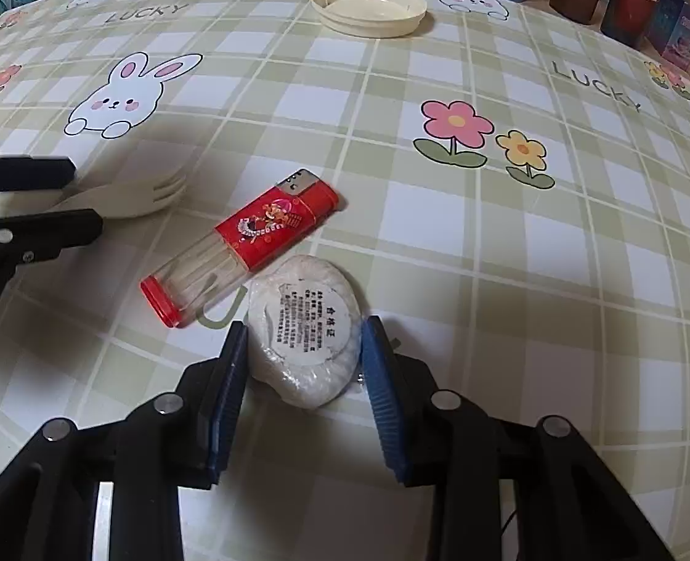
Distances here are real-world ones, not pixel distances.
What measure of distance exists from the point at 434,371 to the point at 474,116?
143mm

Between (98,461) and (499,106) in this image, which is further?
(499,106)

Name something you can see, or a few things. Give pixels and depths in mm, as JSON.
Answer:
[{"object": "round wrapped packet", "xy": [305, 328], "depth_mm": 117}, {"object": "cream lid", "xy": [370, 8], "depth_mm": 250}, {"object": "checked tablecloth", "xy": [521, 276], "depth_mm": 148}, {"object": "pale plastic fork", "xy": [139, 199], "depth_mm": 150}, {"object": "red lighter", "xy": [244, 245], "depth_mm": 136}]

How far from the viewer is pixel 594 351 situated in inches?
5.27

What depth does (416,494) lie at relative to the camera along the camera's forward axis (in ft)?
0.361

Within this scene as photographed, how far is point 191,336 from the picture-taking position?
12.9cm

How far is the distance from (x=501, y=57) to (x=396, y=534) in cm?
29.2

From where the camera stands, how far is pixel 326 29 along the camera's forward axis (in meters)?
0.230

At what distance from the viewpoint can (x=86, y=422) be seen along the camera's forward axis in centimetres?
11.0

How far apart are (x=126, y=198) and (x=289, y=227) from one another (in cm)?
8.0

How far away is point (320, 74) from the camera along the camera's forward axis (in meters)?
0.202

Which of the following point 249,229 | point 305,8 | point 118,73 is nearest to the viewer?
point 249,229

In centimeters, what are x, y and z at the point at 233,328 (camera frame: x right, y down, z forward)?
(-3.5, 1.6, 11.6)

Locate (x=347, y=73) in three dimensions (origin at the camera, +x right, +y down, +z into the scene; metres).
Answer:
(0.004, -0.123, 0.203)

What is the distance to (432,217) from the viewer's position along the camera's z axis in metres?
0.159

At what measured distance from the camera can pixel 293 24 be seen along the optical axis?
0.763 ft

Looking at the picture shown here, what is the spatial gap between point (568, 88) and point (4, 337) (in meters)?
0.376

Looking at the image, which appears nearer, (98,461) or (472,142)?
(98,461)
